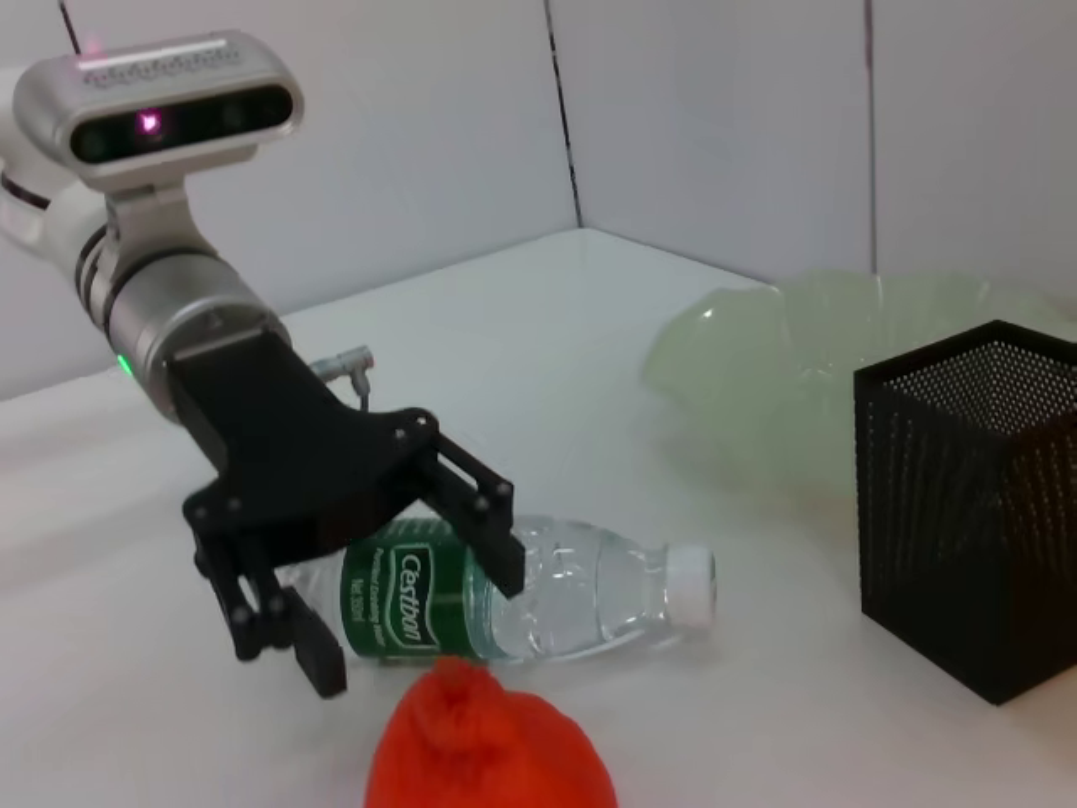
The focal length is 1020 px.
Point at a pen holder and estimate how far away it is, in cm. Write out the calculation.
Location: (948, 581)
Edge pixels: (965, 334), (965, 684)
Size in pixels = 684 − 334 = 350 px
Physical size ≈ 13.1 cm
Depth = focal length × physical size ÷ size in pixels = 1020 × 13.1 ÷ 350 = 38.2 cm
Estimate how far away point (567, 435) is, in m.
0.62
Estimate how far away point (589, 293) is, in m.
0.86
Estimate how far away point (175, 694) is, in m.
0.46
